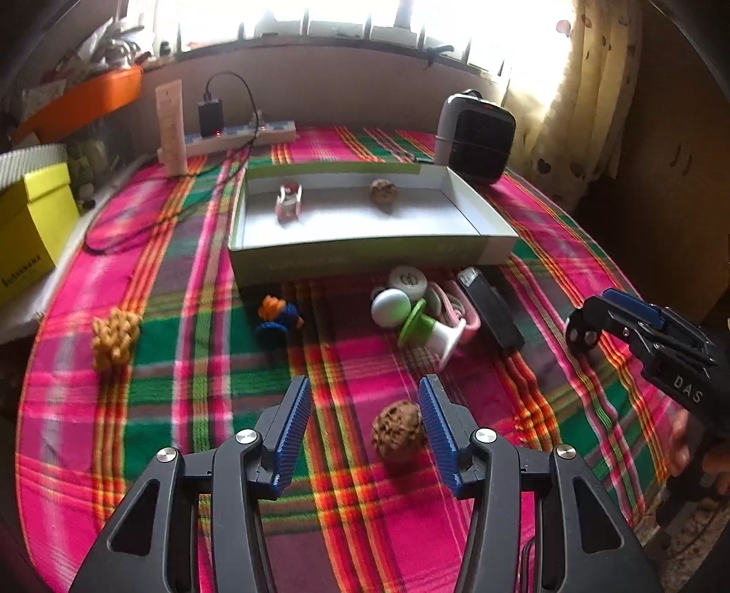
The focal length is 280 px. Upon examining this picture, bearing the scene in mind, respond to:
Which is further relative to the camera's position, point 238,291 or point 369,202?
point 369,202

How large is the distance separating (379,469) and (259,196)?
278 mm

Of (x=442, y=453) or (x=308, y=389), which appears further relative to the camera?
(x=308, y=389)

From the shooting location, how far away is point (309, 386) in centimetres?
11.4

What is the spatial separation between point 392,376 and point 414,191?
24.2cm

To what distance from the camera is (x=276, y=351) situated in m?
0.164

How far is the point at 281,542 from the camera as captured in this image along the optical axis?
0.312ft

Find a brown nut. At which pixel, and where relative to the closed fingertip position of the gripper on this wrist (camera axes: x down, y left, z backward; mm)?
(395,431), offset (20, -14, 13)

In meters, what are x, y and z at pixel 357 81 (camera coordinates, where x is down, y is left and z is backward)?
(-0.513, 0.017, -0.478)

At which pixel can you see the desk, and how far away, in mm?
[182, 365], 147 mm

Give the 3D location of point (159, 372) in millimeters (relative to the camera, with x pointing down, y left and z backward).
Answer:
(40, 129, -140)

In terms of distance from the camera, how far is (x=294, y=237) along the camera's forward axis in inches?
9.17

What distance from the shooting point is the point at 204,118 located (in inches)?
13.37

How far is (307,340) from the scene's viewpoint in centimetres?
17.2

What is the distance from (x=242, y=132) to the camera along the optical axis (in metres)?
0.382

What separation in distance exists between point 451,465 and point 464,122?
395 millimetres

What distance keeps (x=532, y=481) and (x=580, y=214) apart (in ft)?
3.712

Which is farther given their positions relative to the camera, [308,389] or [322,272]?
[322,272]

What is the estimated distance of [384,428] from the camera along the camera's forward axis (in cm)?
12.2
